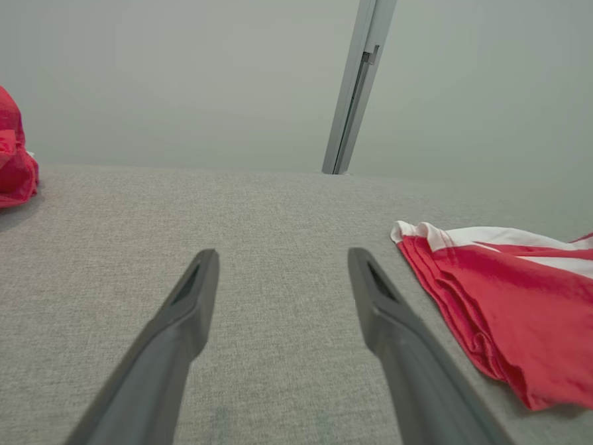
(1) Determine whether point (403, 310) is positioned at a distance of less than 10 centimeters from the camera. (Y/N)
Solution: Y
